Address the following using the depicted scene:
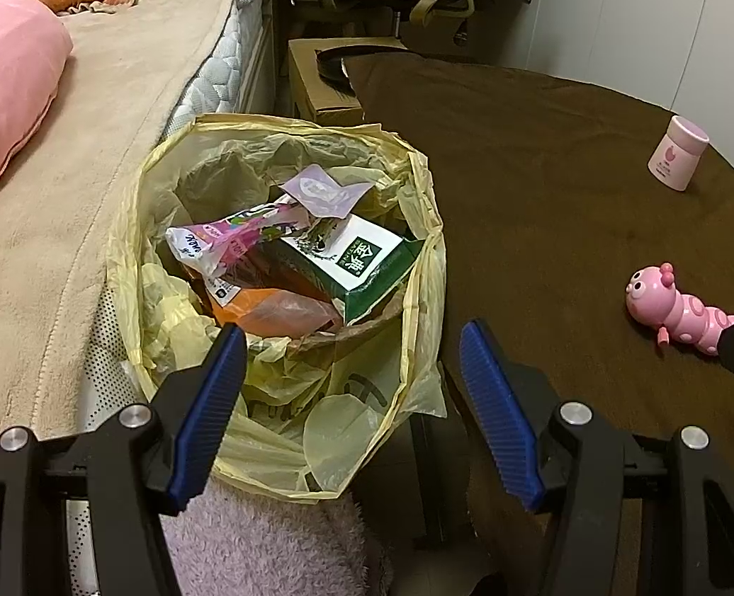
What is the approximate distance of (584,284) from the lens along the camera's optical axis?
10.14 inches

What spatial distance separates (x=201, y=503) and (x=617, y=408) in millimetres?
231

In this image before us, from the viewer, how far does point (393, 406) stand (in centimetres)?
22.7

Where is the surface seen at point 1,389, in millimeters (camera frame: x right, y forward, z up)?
(-192, 167, -60)

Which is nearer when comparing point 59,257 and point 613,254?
point 59,257

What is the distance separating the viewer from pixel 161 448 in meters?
0.072

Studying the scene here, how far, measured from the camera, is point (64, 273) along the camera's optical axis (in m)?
0.224

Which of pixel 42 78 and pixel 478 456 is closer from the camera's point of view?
pixel 478 456

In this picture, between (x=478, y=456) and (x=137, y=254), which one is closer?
(x=478, y=456)

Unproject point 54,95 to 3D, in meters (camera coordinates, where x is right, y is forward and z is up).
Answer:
(-0.363, 0.364, 0.218)

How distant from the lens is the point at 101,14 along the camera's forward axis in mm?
655

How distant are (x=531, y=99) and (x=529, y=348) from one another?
13.83 inches

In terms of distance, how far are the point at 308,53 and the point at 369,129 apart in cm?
80.6

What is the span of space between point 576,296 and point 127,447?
0.253 m

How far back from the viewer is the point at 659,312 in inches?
8.66

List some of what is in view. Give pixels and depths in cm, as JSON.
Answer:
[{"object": "yellow bag", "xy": [185, 170], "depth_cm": 31.7}, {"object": "cardboard box", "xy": [316, 78], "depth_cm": 86.9}, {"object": "green-and-white carton", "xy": [367, 262], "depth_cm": 28.8}, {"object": "pink wrapper", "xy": [243, 236], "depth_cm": 30.3}, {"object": "pink caterpillar toy", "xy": [682, 311], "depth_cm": 22.0}, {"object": "pink cup", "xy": [678, 153], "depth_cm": 34.4}]

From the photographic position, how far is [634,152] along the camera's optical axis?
40.5cm

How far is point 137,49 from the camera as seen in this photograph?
0.482m
